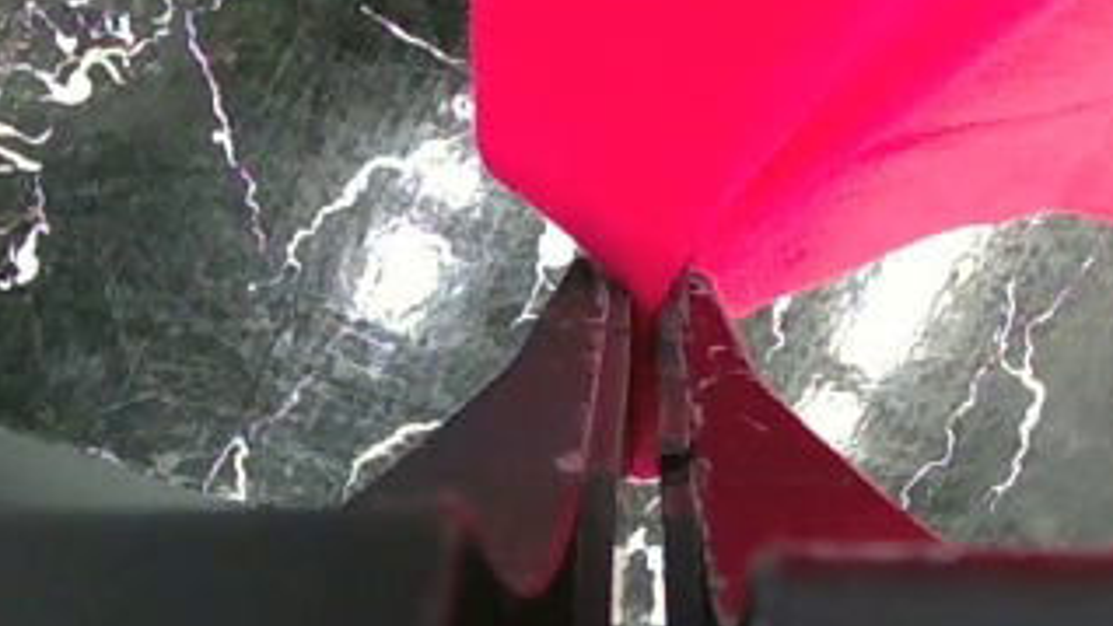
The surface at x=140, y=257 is 0.000 meters above the table.
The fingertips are 0.055 meters off the table.
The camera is 0.182 meters above the table.
